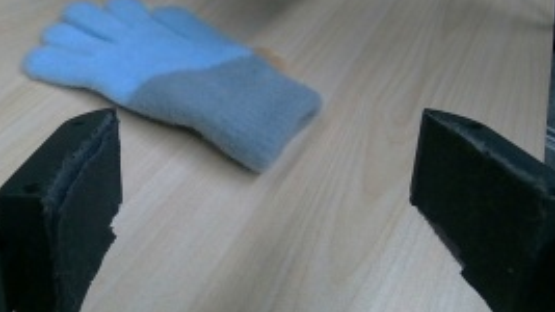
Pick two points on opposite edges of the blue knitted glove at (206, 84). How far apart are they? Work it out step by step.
Real span ≈ 13.0 cm
Edge pixels: (60, 23), (304, 125)
Span in pixels = √((304 - 60)² + (125 - 23)²) = 264 px
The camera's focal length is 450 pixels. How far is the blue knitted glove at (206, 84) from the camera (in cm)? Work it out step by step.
Distance = focal length × real span / span in pixels = 450 × 13.0 / 264 = 22.2 cm
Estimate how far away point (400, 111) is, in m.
0.231
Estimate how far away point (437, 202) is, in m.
0.092
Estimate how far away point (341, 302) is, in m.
0.156
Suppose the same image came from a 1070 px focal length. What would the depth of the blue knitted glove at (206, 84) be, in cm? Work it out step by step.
Distance = focal length × real span / span in pixels = 1070 × 13.0 / 264 = 52.7 cm
